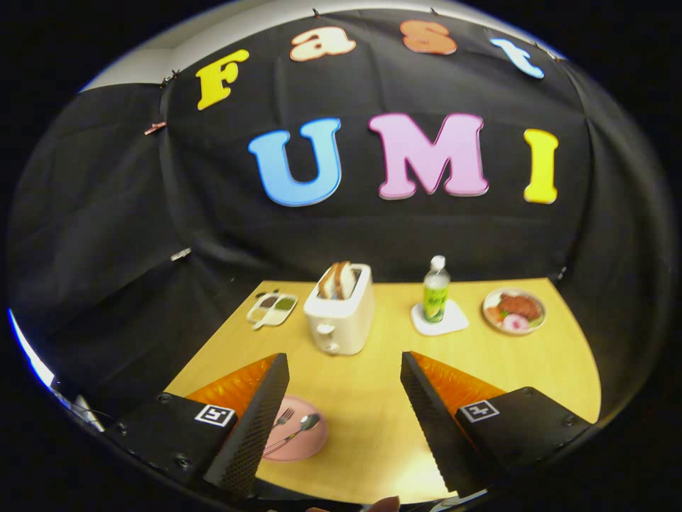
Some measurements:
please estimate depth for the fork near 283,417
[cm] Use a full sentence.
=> The distance between the camera and the fork near 283,417 comes out to 36cm.
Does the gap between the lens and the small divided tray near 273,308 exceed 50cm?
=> yes
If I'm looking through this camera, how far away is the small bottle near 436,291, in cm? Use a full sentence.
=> The estimated depth of the small bottle near 436,291 from the camera is 54cm.
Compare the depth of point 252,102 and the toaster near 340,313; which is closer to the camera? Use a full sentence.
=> Between point 252,102 and the toaster near 340,313, the one closer to the camera is the toaster near 340,313.
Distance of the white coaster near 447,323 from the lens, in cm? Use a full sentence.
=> In this image, the depth of the white coaster near 447,323 is roughly 57cm.
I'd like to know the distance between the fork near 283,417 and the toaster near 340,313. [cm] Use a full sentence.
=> The segment joining the fork near 283,417 and the toaster near 340,313 has a length of 30cm.
